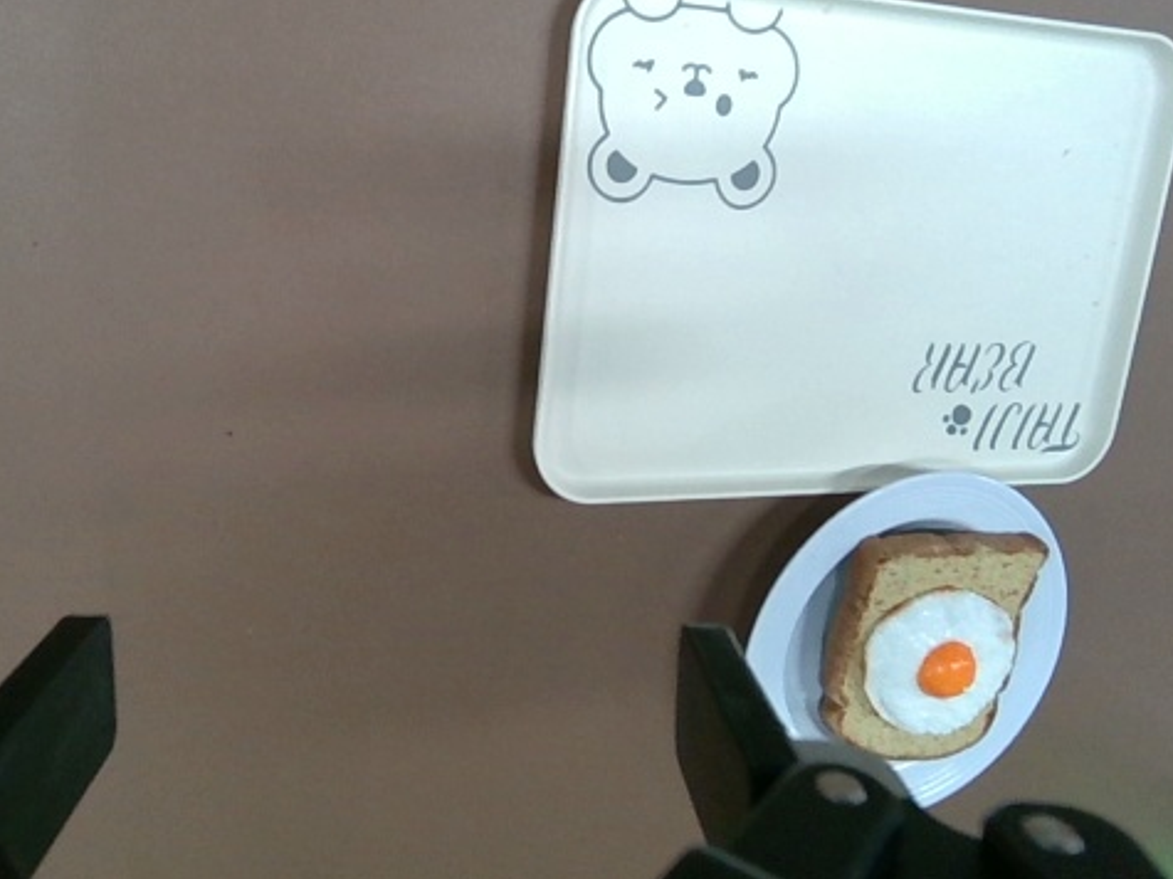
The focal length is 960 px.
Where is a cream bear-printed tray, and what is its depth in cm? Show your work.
Pixel: (858, 220)
Opposite edges: (832, 488), (886, 0)
Size in pixels = √((886 - 832)² + (488 - 0)²) = 491 px
Real size ≈ 26.6 cm
Depth = focal length · real size / size in pixels = 960 · 26.6 / 491 = 52.0 cm
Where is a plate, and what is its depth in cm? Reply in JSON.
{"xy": [929, 499], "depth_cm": 52.8}
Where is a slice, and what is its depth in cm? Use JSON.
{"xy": [907, 566], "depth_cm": 51.5}
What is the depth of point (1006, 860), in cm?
9.4
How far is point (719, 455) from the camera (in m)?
0.52
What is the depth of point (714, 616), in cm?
54.3
